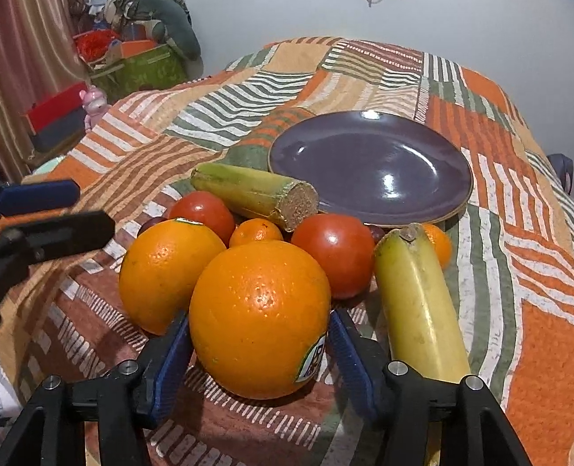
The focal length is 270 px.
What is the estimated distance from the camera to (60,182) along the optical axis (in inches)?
4.70

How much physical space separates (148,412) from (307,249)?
103 mm

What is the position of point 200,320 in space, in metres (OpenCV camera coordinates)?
(-0.032, 0.032, 0.094)

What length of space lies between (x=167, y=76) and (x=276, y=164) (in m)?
1.51

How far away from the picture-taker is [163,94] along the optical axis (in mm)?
351

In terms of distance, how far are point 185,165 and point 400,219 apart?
21.1 centimetres

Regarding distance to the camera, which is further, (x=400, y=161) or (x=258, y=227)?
(x=400, y=161)

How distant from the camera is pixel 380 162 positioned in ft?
0.82

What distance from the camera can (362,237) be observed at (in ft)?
0.45

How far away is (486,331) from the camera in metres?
0.12

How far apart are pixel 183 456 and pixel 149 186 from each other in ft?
0.74

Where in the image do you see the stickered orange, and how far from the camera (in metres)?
(260, 318), 0.089 metres

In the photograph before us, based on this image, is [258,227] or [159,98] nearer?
[258,227]

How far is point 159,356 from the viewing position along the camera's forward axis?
0.253 ft

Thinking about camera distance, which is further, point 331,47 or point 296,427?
point 331,47

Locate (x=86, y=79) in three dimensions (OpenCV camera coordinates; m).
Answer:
(-1.163, -0.960, 1.135)

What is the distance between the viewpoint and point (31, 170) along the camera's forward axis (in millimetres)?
649

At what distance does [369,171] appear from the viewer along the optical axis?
0.796ft
